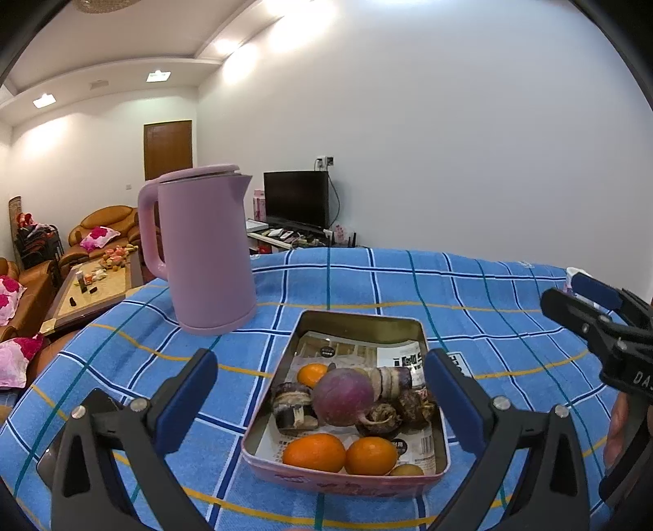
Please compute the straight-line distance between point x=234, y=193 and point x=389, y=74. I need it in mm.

1616

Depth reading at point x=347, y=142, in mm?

1599

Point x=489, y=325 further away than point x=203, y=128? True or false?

False.

